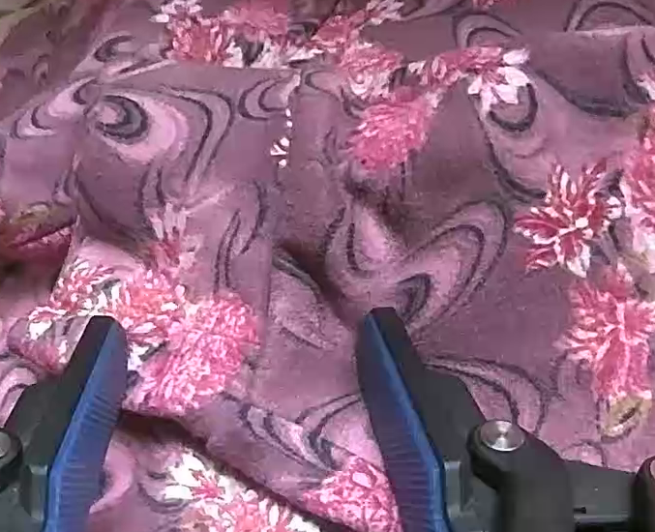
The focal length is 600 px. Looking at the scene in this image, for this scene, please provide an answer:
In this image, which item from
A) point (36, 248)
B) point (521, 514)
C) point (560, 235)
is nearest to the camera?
point (521, 514)

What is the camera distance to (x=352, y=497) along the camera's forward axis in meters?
0.103

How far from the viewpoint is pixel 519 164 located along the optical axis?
11.5 centimetres

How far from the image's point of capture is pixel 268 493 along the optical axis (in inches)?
4.38

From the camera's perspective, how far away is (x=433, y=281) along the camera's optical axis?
118 mm

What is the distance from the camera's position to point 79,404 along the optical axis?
3.52 inches

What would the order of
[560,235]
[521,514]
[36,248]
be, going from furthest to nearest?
[36,248] > [560,235] > [521,514]

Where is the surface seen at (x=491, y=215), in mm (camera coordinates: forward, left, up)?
(116, -33, 9)

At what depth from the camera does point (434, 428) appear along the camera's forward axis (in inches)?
3.49

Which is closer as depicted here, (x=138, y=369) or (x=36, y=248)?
(x=138, y=369)

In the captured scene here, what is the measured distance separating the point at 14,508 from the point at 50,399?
0.024 m

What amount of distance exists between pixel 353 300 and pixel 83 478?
0.208 ft

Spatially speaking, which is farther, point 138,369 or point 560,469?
point 138,369

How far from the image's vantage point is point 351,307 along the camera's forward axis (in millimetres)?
123

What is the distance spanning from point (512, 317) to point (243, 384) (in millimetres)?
53

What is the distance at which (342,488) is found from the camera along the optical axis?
104mm

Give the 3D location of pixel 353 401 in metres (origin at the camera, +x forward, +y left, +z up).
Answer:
(0.115, -0.006, -0.027)

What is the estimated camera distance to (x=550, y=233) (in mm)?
110

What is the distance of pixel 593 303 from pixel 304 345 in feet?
0.188

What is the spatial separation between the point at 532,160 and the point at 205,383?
3.09 inches

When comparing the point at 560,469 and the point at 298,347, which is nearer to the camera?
the point at 560,469

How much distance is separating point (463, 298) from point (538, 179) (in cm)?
2.8

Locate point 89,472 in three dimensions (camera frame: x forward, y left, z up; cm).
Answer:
(8.7, 3.7, -3.5)
